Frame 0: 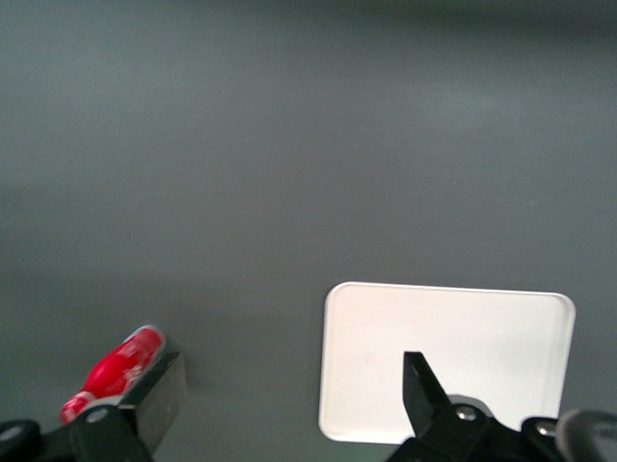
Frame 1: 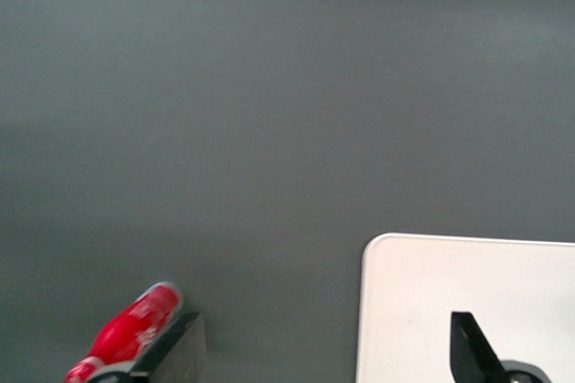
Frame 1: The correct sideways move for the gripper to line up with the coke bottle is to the left.
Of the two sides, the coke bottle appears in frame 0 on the left.
